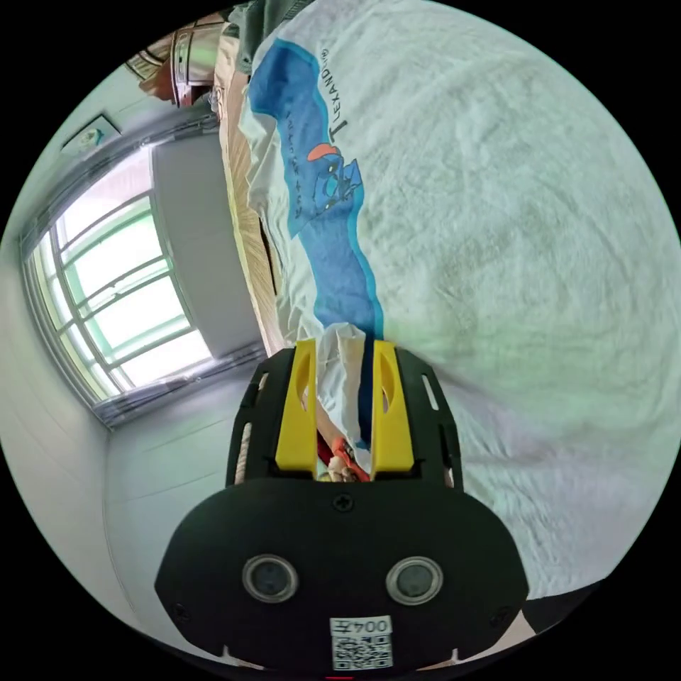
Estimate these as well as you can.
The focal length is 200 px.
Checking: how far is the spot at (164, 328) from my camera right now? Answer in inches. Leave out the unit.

95.0

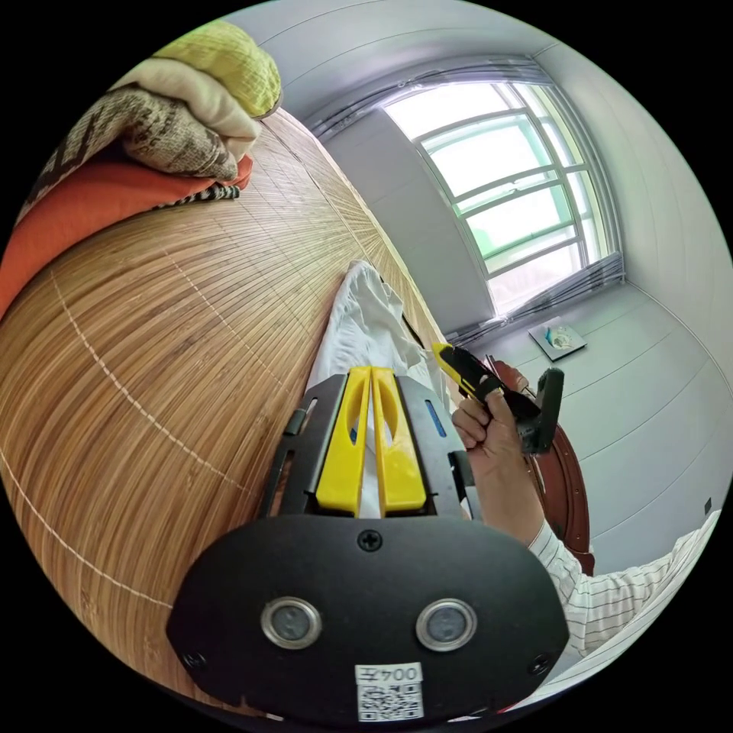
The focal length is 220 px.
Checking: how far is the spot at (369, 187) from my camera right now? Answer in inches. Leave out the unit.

81.7

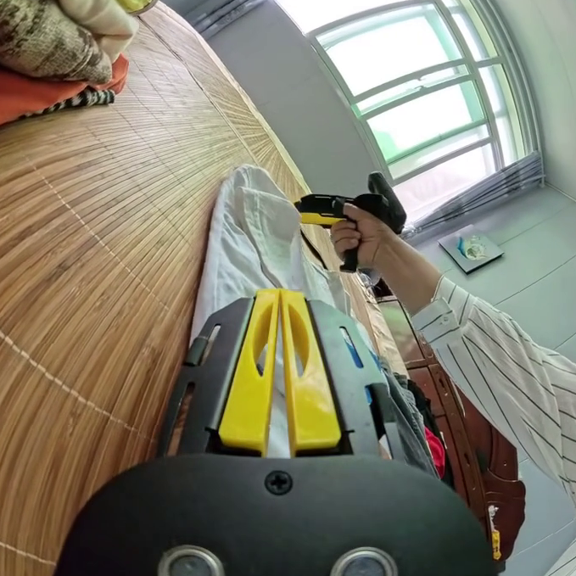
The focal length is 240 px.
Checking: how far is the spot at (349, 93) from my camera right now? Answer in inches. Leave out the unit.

87.0

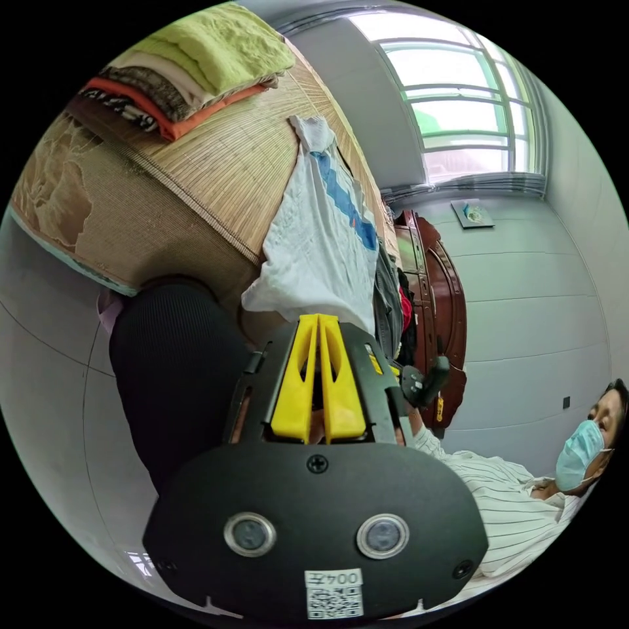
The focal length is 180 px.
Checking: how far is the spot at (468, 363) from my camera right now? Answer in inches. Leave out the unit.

69.7

